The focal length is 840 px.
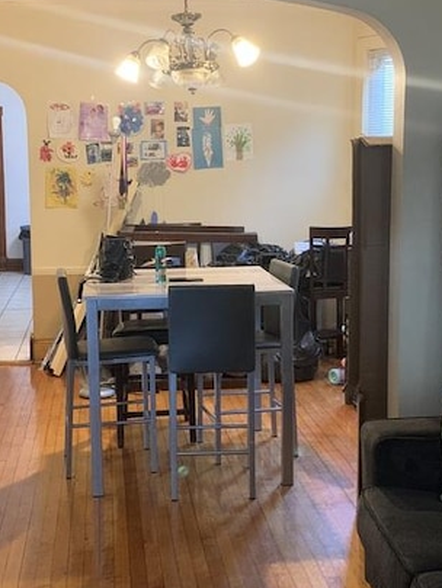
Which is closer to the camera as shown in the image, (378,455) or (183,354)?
(378,455)

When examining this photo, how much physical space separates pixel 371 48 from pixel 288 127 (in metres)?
0.88

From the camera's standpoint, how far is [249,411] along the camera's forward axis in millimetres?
3935

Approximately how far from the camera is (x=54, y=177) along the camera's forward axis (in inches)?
251

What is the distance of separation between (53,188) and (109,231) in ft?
1.78

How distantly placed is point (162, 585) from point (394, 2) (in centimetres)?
234

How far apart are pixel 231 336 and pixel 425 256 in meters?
0.94

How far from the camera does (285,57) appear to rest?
6.62m

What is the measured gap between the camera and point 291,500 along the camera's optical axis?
12.6 ft

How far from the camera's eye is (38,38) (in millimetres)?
6219

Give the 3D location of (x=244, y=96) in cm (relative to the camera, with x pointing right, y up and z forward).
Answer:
(19, 156, 659)

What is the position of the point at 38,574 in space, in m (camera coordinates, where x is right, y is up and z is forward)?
(-0.68, -1.04, 3.20)

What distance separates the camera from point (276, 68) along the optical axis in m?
6.62

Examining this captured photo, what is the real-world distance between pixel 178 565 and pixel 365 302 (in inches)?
81.4

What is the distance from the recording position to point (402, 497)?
2738mm

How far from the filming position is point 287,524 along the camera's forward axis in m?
3.60

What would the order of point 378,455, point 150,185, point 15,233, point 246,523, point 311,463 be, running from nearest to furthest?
point 378,455
point 246,523
point 311,463
point 150,185
point 15,233

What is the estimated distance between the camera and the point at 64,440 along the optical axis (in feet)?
15.3

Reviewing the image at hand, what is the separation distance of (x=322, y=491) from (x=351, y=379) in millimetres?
1399

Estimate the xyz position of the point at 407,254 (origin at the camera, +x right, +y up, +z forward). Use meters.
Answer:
(0.73, 0.16, 3.33)

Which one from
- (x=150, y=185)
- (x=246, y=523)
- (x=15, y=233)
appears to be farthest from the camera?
(x=15, y=233)

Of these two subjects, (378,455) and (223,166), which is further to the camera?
(223,166)

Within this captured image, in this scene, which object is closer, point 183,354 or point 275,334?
point 183,354
